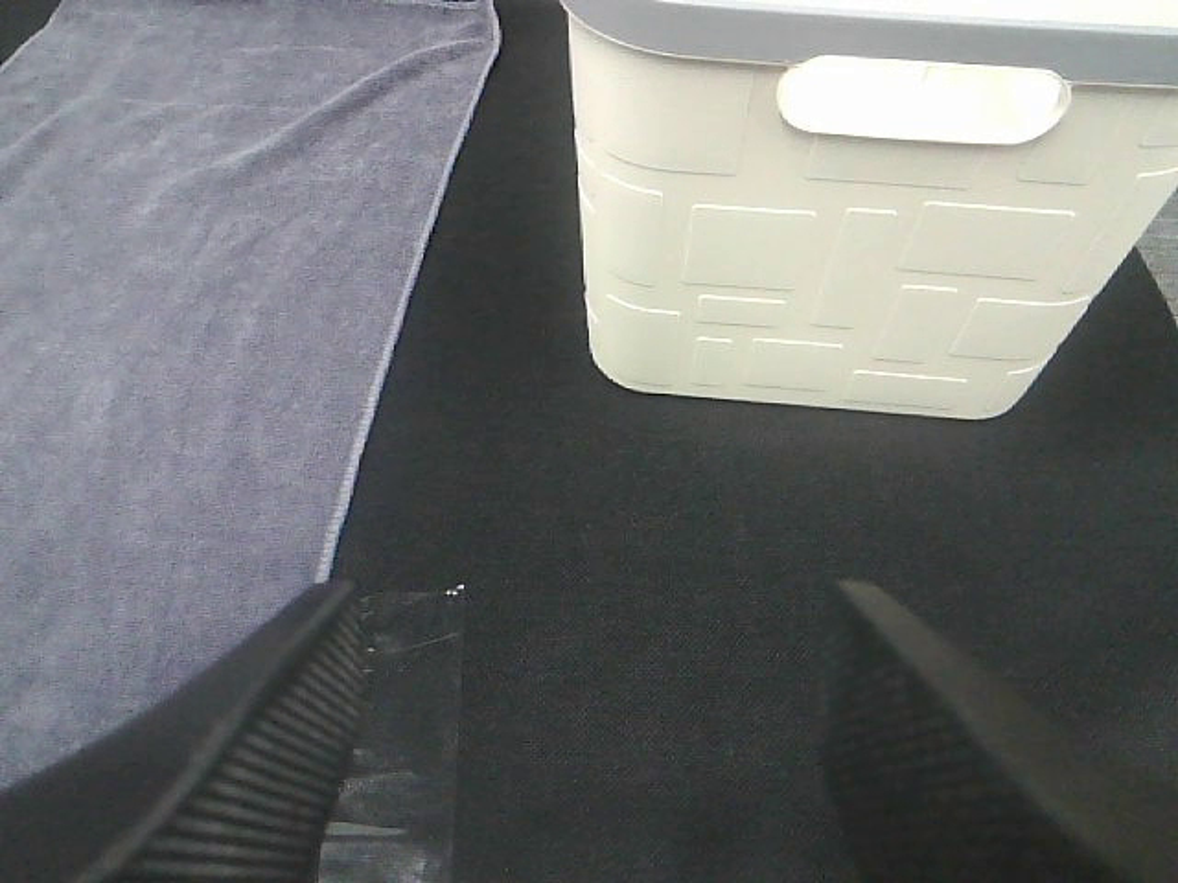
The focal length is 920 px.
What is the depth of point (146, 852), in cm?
6.4
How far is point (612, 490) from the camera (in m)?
0.412
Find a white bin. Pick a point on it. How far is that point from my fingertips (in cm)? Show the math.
Where the fingertips would meet: at (590, 649), depth: about 12.0 cm
White bin: at (829, 221), depth: about 33.2 cm
Forward = object depth - fingertip depth = 33.2 - 12.0 = 21.2 cm
Right of the fingertips: about 8.6 cm
Down from the fingertips: about -9.9 cm
Straight-line distance = sqrt(forward^2 + right^2 + down^2) = sqrt(21.2^2 + 8.6^2 + (-9.9)^2) = 24.9 cm
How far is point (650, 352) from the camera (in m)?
0.409
